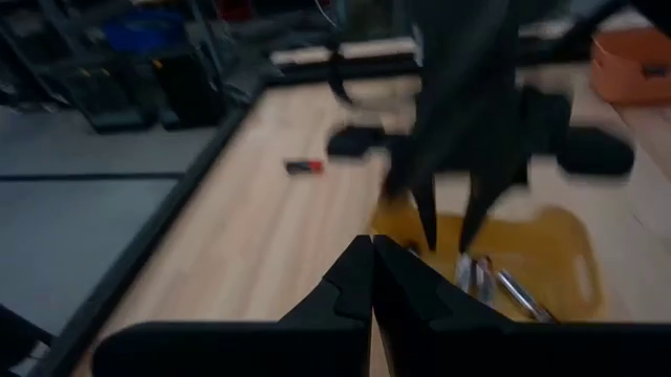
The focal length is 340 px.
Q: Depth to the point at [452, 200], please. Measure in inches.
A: 14.1
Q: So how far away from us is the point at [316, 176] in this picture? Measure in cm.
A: 42.9
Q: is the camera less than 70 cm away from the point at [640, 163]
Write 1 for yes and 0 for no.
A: 1
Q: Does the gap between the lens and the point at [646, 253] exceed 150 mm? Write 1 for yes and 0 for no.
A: 1
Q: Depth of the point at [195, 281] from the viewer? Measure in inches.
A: 13.2
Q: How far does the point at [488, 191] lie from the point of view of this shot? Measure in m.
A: 0.223
